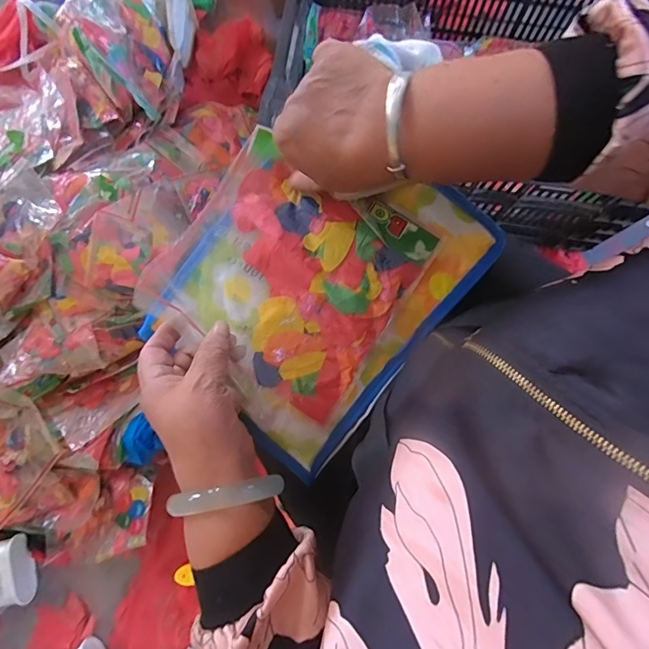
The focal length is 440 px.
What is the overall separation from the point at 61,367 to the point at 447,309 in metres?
0.62

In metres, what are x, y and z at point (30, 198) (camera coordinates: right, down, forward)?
(-0.512, -0.220, 0.769)

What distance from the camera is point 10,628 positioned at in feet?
2.45

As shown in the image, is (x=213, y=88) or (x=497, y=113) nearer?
(x=497, y=113)

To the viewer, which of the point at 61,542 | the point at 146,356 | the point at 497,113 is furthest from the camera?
the point at 61,542

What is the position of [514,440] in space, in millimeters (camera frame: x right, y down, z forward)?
(81, 49, 188)

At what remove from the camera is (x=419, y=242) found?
362 mm

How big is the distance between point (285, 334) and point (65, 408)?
547 mm

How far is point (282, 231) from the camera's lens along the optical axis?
1.225 feet

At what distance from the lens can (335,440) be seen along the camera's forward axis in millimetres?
360

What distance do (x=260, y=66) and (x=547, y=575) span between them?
3.177 ft

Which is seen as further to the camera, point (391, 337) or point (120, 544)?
point (120, 544)

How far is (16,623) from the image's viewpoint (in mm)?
750

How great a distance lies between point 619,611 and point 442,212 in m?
0.29

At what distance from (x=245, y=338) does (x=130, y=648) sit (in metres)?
0.70

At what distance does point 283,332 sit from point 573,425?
0.22 metres

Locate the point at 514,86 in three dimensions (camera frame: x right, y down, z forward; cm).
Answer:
(10.5, -13.2, 24.6)

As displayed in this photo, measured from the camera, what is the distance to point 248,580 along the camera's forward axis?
0.26 m

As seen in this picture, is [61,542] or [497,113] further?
[61,542]

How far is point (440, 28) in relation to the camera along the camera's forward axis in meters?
0.85

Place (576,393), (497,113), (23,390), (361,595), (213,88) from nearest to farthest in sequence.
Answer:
(576,393) < (361,595) < (497,113) < (23,390) < (213,88)

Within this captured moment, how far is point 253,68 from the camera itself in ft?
2.98

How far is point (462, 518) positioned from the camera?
19.4 cm
